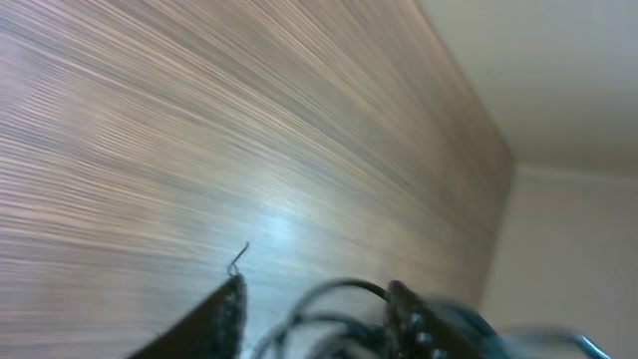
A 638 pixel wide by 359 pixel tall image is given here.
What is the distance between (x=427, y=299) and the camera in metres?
0.589

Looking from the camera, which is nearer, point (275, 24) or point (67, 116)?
point (67, 116)

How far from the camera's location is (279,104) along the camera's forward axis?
30.5 cm

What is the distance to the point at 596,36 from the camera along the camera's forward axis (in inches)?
15.78

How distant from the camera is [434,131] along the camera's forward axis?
1.717 feet

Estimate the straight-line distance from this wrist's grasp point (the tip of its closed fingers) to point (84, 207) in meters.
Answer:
0.189

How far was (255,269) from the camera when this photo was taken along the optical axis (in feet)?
1.017

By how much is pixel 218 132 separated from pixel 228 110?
0.068 feet

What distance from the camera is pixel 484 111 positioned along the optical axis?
0.663m

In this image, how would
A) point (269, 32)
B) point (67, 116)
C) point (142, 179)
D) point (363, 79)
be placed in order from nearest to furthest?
1. point (67, 116)
2. point (142, 179)
3. point (269, 32)
4. point (363, 79)

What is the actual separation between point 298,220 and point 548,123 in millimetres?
573

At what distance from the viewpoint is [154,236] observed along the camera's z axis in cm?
24.0

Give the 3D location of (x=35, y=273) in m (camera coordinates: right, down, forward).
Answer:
(-0.173, 0.057, 0.195)

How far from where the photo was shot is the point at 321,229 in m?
0.367

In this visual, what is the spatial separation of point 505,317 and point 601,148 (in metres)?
0.431

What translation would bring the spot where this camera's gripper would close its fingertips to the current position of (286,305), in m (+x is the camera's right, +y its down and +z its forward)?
(-0.034, 0.100, 0.250)

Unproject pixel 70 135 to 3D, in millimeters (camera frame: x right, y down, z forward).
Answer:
(-154, -28, 198)

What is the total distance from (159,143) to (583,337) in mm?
874

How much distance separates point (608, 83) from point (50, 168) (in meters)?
0.667

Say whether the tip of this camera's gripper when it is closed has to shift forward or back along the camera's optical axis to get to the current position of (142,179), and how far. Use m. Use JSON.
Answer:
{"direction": "forward", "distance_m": 0.134}

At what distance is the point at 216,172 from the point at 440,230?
452mm

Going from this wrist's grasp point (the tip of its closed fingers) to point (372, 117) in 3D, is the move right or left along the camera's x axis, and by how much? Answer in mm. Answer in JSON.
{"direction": "right", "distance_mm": 67}

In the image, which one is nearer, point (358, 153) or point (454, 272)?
point (358, 153)

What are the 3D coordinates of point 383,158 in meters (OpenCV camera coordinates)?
(0.085, -0.030, 0.433)

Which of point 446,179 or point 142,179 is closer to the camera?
point 142,179

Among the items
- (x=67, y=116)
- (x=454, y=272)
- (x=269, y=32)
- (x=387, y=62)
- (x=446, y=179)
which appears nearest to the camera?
(x=67, y=116)

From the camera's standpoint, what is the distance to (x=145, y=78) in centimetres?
22.3
